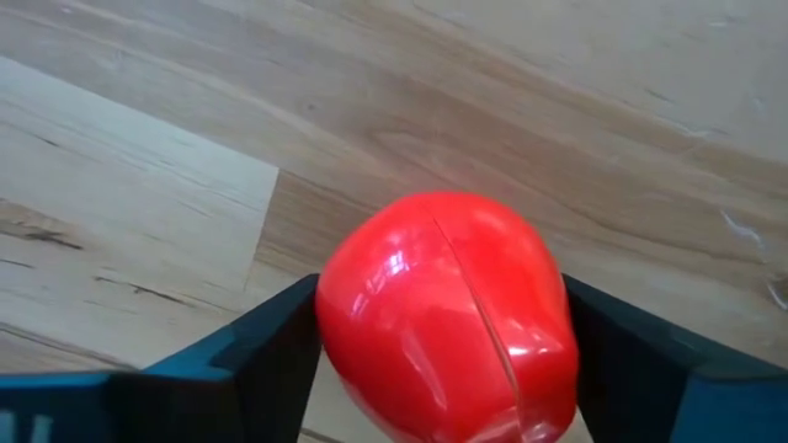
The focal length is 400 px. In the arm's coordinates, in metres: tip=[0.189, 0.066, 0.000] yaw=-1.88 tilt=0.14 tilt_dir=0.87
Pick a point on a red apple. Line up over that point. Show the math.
Red apple: pixel (450, 314)
Where the gripper would land: (441, 291)
Offset right in the image ~ 0.003 m
Offset up in the image ~ 0.011 m, ignoring height (the point only appears below the landing spot because of the viewpoint)
Image right, in the arm's axes = (cos(yaw), sin(yaw)) = (cos(-1.88), sin(-1.88)) = (-0.304, -0.953)
Image up, in the arm's axes = (-sin(yaw), cos(yaw)) = (0.953, -0.304)
Move = offset right * image right + offset up * image up = 0.003 * (-0.304, -0.953) + 0.011 * (0.953, -0.304) = (0.010, -0.006) m
New position = tip + move = (0.189, 0.066) + (0.010, -0.006) = (0.199, 0.060) m
Distance to move = sqrt(0.010**2 + (-0.006)**2) = 0.012 m
Lined up to begin with (within 0.02 m)? 0.012 < 0.02, so yes
